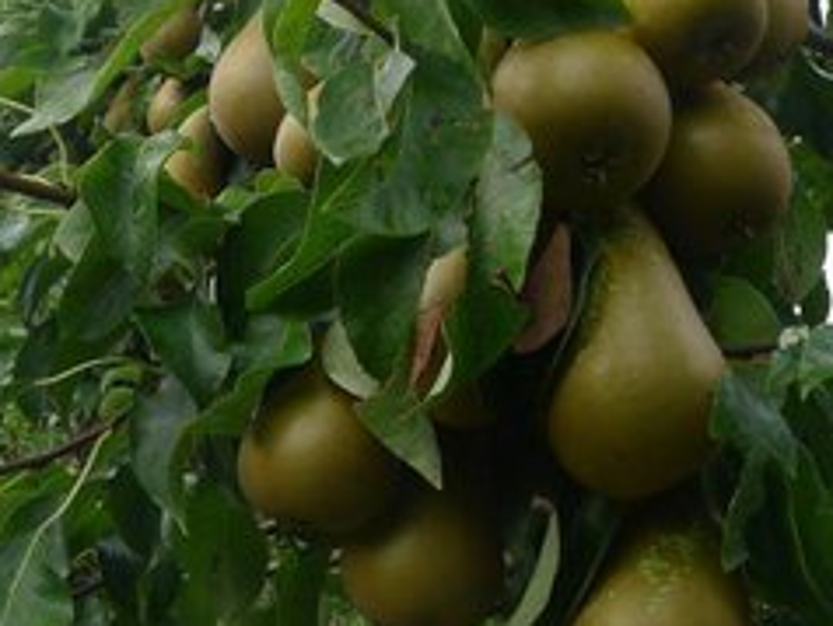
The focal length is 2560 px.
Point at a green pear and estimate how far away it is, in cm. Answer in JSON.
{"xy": [635, 372], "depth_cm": 82.5}
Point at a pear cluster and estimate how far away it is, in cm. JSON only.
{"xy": [603, 208], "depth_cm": 86.7}
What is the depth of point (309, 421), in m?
0.865
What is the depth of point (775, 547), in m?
0.840
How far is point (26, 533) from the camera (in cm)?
88.7
